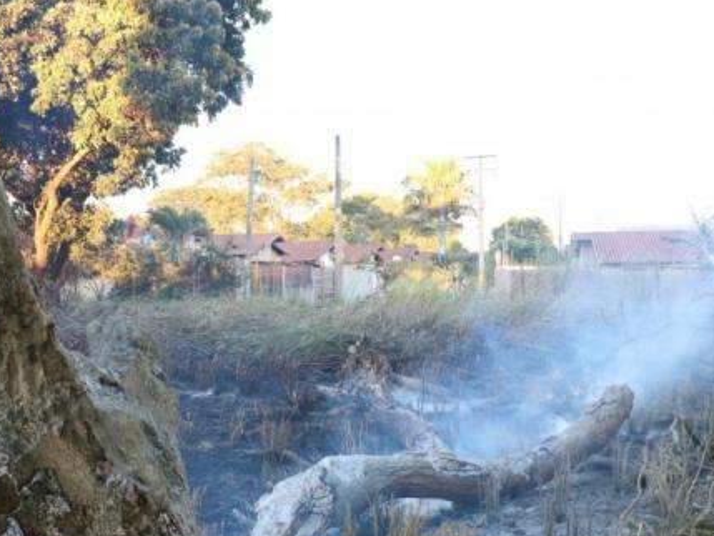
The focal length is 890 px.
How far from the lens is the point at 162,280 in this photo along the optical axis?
2046cm

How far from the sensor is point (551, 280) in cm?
1403

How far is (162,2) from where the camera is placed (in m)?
16.2

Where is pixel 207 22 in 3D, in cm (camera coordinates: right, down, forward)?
(-281, -460, 1663)

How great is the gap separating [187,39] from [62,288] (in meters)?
5.24

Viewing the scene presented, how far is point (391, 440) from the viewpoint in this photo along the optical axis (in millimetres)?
7636

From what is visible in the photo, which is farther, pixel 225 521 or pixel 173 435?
pixel 225 521

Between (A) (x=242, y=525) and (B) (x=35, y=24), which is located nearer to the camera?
(A) (x=242, y=525)

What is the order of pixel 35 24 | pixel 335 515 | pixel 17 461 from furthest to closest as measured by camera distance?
pixel 35 24 > pixel 335 515 > pixel 17 461

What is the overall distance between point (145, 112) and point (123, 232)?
198 inches

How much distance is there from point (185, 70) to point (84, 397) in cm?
1457

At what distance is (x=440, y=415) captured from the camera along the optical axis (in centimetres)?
863

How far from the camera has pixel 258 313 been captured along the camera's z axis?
1049 cm

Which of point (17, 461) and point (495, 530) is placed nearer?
point (17, 461)

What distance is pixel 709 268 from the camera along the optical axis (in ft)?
49.7

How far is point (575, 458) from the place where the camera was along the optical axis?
699cm

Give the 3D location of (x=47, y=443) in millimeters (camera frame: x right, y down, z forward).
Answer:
(-912, 517, 2566)

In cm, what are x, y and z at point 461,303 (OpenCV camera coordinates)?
(138, 48, 1175)

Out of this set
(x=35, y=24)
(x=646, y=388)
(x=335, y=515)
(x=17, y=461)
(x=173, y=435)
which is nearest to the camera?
(x=17, y=461)

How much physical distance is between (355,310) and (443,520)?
5015 mm

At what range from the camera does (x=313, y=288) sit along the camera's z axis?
2456cm

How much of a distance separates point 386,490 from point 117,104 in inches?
495

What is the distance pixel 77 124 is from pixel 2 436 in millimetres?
15304
